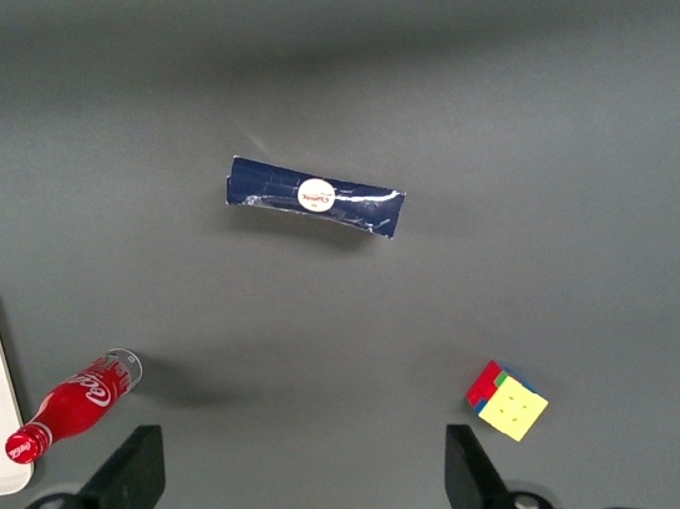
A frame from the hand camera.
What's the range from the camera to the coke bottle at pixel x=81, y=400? 45.9 cm
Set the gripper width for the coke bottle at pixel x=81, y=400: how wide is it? 5.1 cm
